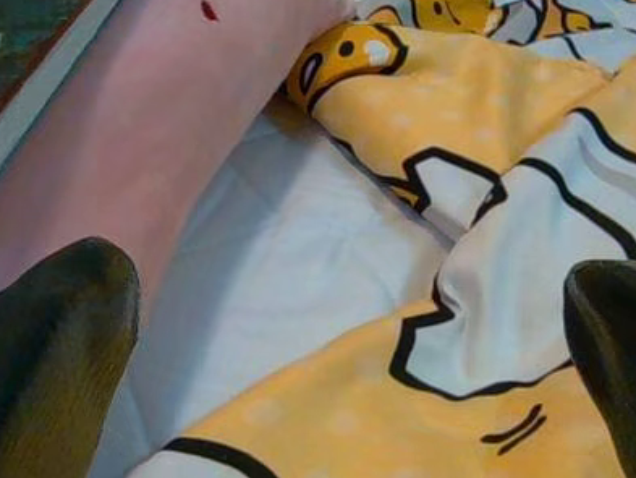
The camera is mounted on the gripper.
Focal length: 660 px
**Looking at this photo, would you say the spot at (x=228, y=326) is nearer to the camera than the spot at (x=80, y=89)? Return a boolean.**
false

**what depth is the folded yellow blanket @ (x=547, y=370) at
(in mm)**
about 228 mm

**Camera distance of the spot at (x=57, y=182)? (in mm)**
about 192 mm

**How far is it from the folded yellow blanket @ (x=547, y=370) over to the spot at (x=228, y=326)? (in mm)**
about 120 mm

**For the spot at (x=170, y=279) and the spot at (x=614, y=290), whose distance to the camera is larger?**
the spot at (x=170, y=279)

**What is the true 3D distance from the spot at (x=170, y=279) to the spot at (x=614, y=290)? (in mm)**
about 219 mm

